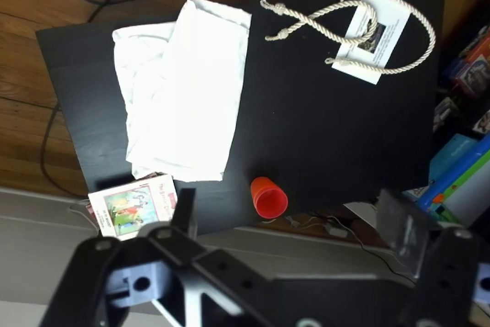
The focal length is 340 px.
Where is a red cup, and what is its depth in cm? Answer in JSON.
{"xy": [267, 197], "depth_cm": 85.6}
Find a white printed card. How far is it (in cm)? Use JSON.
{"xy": [393, 23], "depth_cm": 77.3}
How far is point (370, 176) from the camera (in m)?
0.916
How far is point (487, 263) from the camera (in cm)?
11.0
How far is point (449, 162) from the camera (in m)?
1.033
